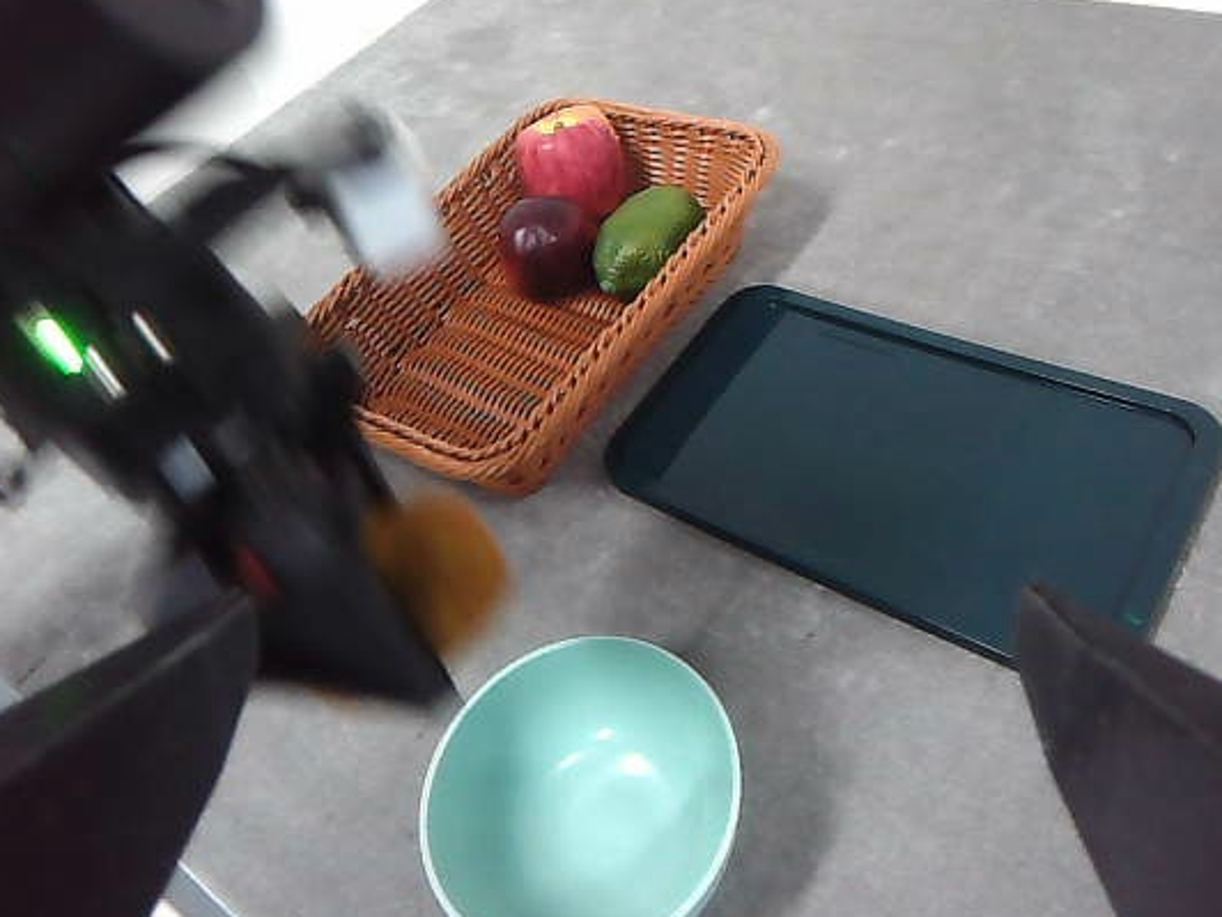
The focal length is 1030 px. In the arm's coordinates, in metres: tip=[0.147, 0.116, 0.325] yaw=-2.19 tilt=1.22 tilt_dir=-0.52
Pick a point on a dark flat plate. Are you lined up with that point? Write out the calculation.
Dark flat plate: pixel (915, 467)
Spot straight below the gripper: below the picture
Error right in the picture ≈ 0.064 m
Error up in the picture ≈ 0.273 m
Picture right, in the arm's axes = (cos(yaw), sin(yaw)) = (cos(-2.19), sin(-2.19)) = (-0.580, -0.814)
Picture up, in the arm's axes = (-sin(yaw), cos(yaw)) = (0.814, -0.580)
Move = error right × picture right + error up × picture up = 0.064 × (-0.580, -0.814) + 0.273 × (0.814, -0.580) = (0.185, -0.210) m
New position = tip + move = (0.147, 0.116) + (0.185, -0.210) = (0.332, -0.094) m
Length of the move = √(0.185² + (-0.210)²) = 0.280 m
Lined up (within 0.02 m)? 0.280 ≥ 0.02, so no
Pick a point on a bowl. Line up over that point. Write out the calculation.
Bowl: pixel (582, 791)
Spot straight below the gripper: below the picture
Error right in the picture ≈ -0.100 m
Error up in the picture ≈ 0.131 m
Picture right, in the arm's axes = (cos(yaw), sin(yaw)) = (cos(-2.19), sin(-2.19)) = (-0.580, -0.814)
Picture up, in the arm's axes = (-sin(yaw), cos(yaw)) = (0.814, -0.580)
Move = error right × picture right + error up × picture up = -0.100 × (-0.580, -0.814) + 0.131 × (0.814, -0.580) = (0.165, 0.005) m
New position = tip + move = (0.147, 0.116) + (0.165, 0.005) = (0.312, 0.121) m
Length of the move = √(0.165² + 0.005²) = 0.165 m
Lined up to begin with (within 0.02 m)? 0.165 ≥ 0.02, so no
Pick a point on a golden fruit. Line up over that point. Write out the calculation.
Golden fruit: pixel (439, 573)
Spot straight below the gripper: below the picture
Error right in the picture ≈ -0.091 m
Error up in the picture ≈ 0.113 m
Picture right, in the arm's axes = (cos(yaw), sin(yaw)) = (cos(-2.19), sin(-2.19)) = (-0.580, -0.814)
Picture up, in the arm's axes = (-sin(yaw), cos(yaw)) = (0.814, -0.580)
Move = error right × picture right + error up × picture up = -0.091 × (-0.580, -0.814) + 0.113 × (0.814, -0.580) = (0.145, 0.009) m
New position = tip + move = (0.147, 0.116) + (0.145, 0.009) = (0.292, 0.125) m
Length of the move = √(0.145² + 0.009²) = 0.145 m
Lined up to begin with (within 0.02 m)? 0.145 ≥ 0.02, so no
